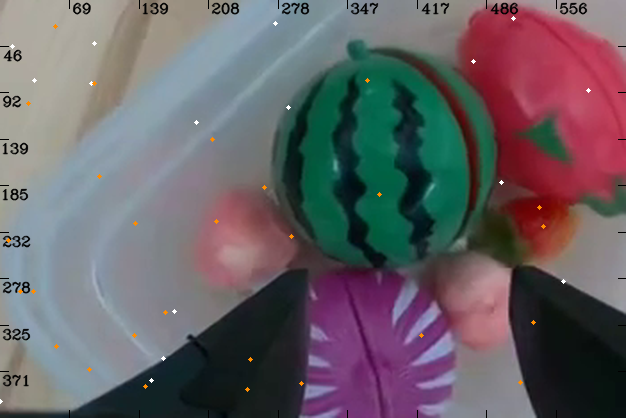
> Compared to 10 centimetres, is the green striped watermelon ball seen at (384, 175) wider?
no
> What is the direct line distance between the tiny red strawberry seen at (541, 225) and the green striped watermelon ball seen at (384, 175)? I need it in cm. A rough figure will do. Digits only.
7
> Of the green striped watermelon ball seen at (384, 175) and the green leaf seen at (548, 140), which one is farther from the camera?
green leaf
